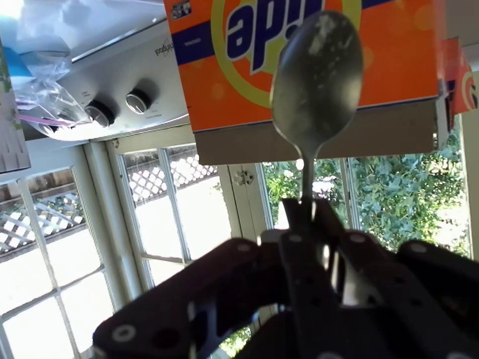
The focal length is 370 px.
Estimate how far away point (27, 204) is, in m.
2.021
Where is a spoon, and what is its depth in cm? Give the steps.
Position in the image: (318, 80)
Edges: (271, 89), (354, 113)
Apparent size = sqrt((354 - 271)**2 + (113 - 89)**2) = 86 px
Physical size ~ 3.5 cm
Distance = focal length * physical size / apparent size = 370 * 3.5 / 86 = 15.1 cm
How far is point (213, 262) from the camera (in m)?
0.111
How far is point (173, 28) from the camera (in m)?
0.347
